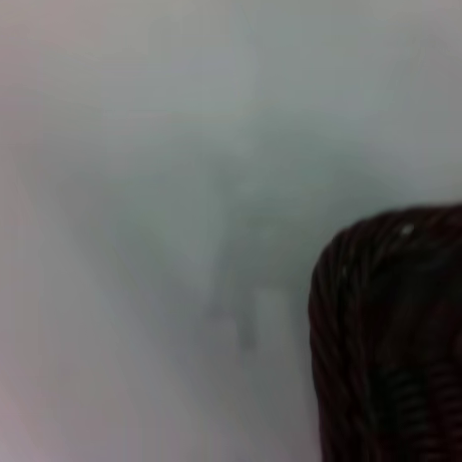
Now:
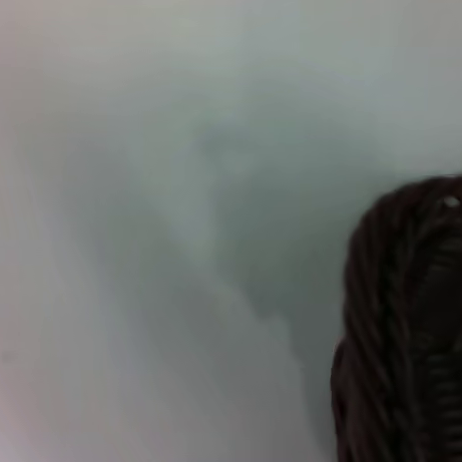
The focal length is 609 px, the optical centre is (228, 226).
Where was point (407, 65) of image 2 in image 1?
[417, 109]
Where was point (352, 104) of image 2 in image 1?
[368, 146]
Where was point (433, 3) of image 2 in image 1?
[437, 52]
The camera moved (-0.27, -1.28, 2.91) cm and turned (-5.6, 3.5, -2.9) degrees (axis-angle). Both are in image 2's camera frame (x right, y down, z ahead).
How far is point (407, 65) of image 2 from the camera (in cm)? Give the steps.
Same point in image 1: (417, 109)
Lens distortion: small
Without the rotation = (417, 109) rotated by (5.6, -3.5, 2.9) degrees = (388, 57)
Parallax in x = 388 - 407 = -19 px
Pixels from centre = 388 - 228 = 160 px
Depth = (focal length * move right - pixels from centre * move ahead) / parallax = (609 * (-0.27) - 160 * 2.91) / (-19) = (-164.43 - 465.6) / (-19) = -630.03 / (-19) = 33.2 cm
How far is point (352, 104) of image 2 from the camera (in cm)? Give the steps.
Same point in image 1: (368, 146)
Lens distortion: small
Without the rotation = (368, 146) rotated by (5.6, -3.5, 2.9) degrees = (337, 92)
Parallax in x = 337 - 352 = -15 px
Pixels from centre = 337 - 228 = 109 px
Depth = (focal length * move right - pixels from centre * move ahead) / parallax = (609 * (-0.27) - 109 * 2.91) / (-15) = (-164.43 - 317.19) / (-15) = -481.62 / (-15) = 32.1 cm
